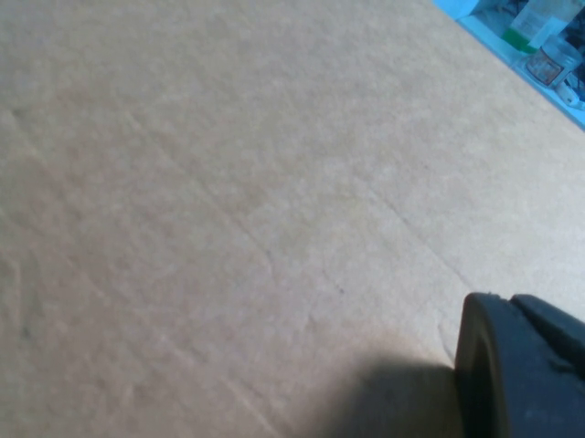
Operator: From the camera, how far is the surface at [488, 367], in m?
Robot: 0.091 metres
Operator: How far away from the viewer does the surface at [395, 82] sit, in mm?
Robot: 183 millimetres
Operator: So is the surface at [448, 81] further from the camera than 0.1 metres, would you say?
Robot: yes
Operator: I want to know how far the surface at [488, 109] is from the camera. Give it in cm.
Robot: 19.6 centimetres
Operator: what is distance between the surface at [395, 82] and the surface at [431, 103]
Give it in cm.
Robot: 1.4 centimetres
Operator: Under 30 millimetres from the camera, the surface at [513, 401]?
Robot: no
